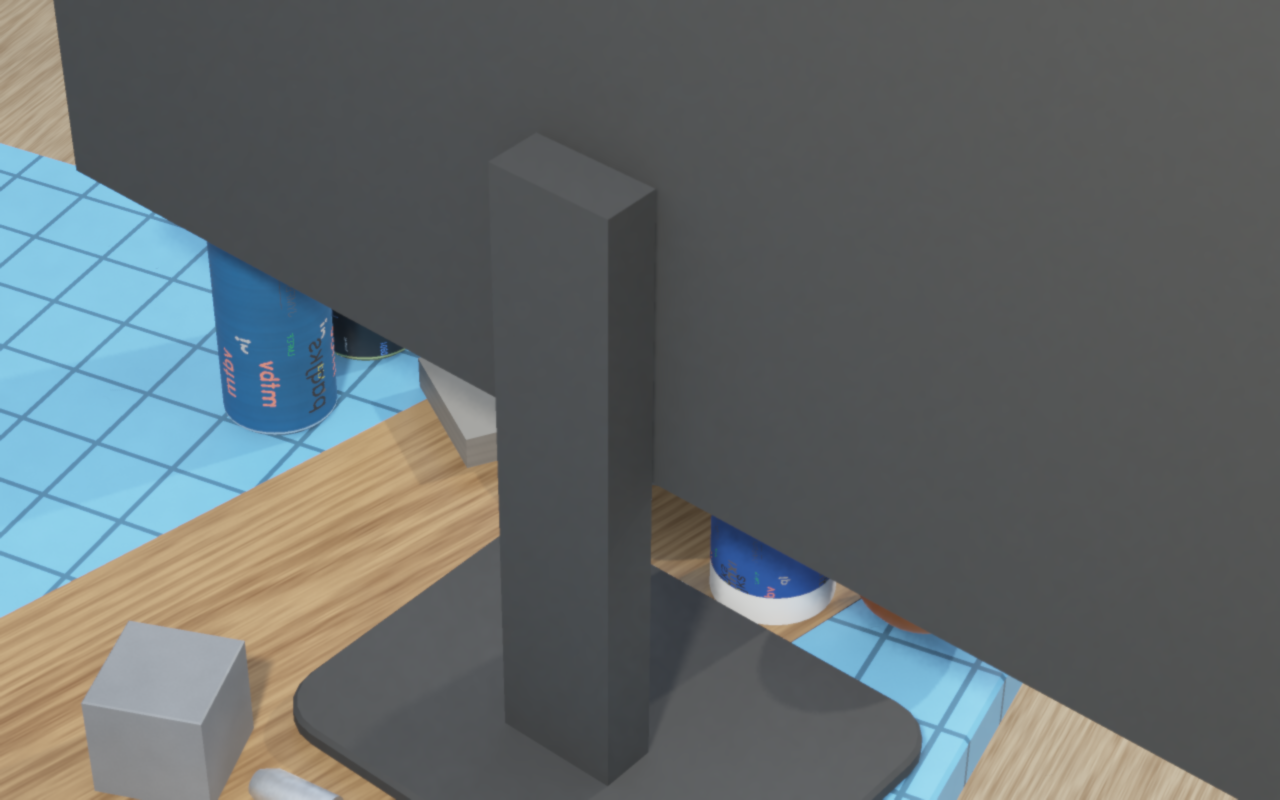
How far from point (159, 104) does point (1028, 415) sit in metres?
0.422

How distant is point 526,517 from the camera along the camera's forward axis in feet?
3.540

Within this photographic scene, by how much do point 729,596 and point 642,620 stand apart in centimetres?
13.0

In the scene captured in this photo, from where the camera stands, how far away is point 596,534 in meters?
1.054

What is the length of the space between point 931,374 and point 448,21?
221mm

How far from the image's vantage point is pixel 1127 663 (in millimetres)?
938

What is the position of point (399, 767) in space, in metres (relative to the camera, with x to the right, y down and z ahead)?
(-0.096, 0.146, 1.137)

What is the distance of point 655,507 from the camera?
1282mm

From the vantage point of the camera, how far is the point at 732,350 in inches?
39.19

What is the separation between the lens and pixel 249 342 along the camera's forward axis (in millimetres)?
1285

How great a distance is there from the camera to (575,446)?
1037mm

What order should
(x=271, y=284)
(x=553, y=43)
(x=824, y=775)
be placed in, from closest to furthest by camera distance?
1. (x=553, y=43)
2. (x=824, y=775)
3. (x=271, y=284)

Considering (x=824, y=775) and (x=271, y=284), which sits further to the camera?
(x=271, y=284)

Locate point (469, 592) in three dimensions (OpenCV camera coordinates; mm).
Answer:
(-73, 82, 1220)

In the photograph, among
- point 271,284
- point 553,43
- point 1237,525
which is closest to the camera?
point 1237,525

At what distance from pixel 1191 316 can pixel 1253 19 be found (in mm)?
103

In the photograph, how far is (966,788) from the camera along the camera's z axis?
221.1 centimetres

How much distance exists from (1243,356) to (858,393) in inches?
6.27

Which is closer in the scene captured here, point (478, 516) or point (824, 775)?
point (824, 775)

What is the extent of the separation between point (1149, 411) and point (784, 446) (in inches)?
6.41

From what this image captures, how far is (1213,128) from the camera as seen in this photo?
0.811m

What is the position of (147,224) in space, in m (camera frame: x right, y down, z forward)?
(-0.252, -0.090, 1.458)
